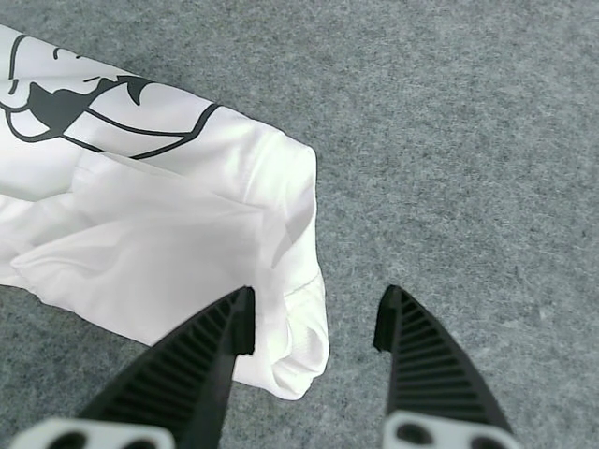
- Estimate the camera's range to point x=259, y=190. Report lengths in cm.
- 20.7 cm
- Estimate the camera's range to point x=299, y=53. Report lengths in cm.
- 25.8 cm
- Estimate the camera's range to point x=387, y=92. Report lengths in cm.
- 25.0 cm
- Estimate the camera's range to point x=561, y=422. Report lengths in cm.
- 19.6 cm
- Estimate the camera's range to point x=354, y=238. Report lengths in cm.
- 22.2 cm
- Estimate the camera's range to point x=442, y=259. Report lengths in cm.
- 21.9 cm
